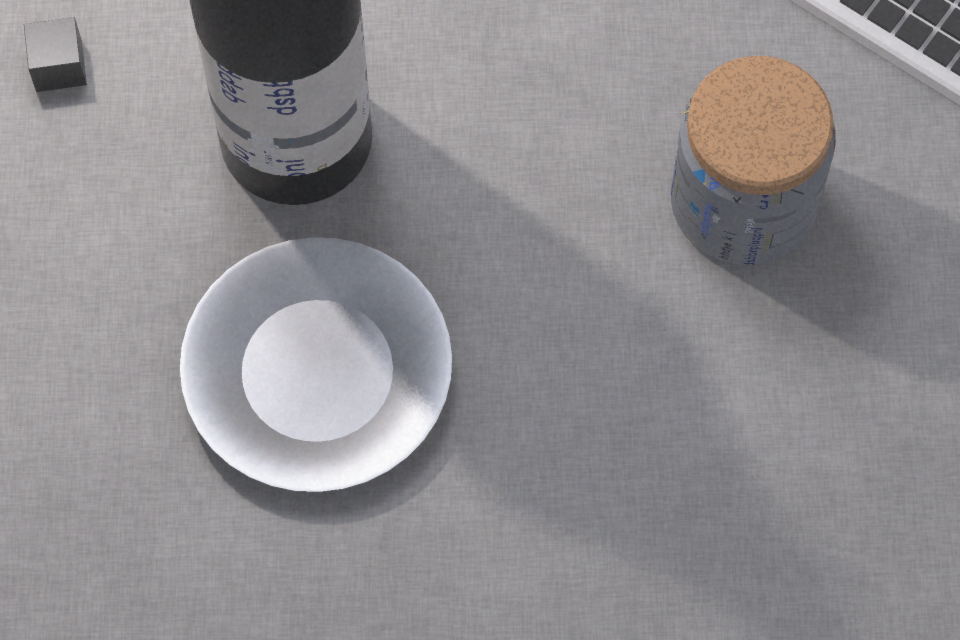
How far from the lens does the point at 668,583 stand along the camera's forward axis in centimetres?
147.5

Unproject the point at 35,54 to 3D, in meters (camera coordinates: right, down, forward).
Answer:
(-0.254, -0.152, 1.560)

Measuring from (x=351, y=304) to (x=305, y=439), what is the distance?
0.083 m

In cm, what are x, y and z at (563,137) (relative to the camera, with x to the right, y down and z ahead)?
(4.8, -10.5, 157.3)

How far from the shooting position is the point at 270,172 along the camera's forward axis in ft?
4.985

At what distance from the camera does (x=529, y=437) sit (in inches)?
59.28

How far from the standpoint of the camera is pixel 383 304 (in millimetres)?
1525

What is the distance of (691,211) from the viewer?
1509 millimetres

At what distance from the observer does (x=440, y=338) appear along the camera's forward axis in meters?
1.510

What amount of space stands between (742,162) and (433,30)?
9.44 inches

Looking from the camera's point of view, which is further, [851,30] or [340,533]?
[851,30]

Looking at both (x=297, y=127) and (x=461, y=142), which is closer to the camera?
(x=297, y=127)

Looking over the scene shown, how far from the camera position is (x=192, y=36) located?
1.598m

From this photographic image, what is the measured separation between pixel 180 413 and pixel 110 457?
45 mm

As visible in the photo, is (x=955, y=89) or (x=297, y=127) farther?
(x=955, y=89)

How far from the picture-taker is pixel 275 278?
5.015 feet

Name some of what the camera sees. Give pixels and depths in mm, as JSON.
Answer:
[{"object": "cube", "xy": [55, 54], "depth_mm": 1560}, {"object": "jar", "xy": [752, 160], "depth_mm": 1449}]

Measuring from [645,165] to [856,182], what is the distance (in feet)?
0.397
